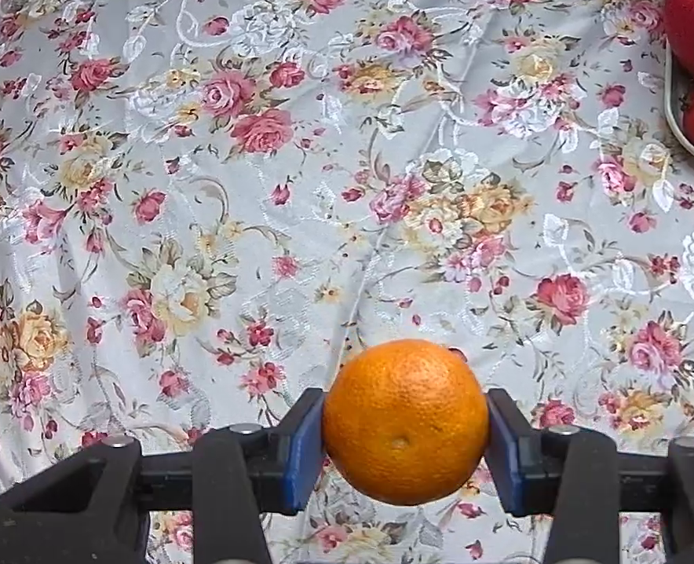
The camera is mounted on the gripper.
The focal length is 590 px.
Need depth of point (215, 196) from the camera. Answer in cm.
27.3 centimetres

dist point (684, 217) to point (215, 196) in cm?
23.7 centimetres

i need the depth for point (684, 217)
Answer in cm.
26.6 centimetres

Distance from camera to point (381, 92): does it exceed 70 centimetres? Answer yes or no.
No

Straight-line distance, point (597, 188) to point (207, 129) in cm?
19.6 centimetres

